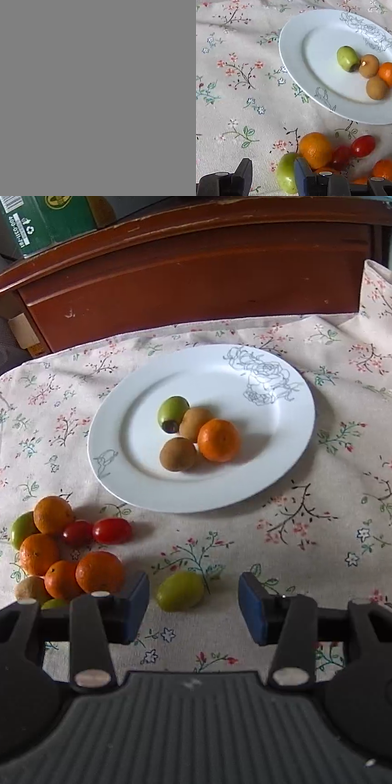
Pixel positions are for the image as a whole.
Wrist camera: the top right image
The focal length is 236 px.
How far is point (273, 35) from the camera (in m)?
0.308
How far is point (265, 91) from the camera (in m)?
0.260
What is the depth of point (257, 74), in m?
0.273
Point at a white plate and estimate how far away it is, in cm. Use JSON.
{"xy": [295, 47], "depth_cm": 29.2}
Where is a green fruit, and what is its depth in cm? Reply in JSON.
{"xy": [285, 172], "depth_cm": 19.3}
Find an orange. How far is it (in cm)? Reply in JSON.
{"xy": [316, 150], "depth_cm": 20.0}
